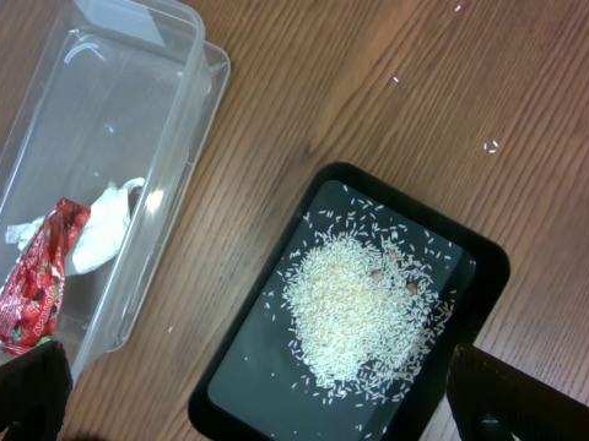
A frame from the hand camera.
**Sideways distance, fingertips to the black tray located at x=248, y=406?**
left 10 mm

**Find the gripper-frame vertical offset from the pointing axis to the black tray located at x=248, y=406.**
down 252 mm

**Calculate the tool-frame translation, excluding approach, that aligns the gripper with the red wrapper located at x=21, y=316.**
left 196 mm, down 138 mm

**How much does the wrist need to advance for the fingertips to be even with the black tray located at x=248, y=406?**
200 mm

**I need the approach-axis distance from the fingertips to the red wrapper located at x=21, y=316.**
190 mm

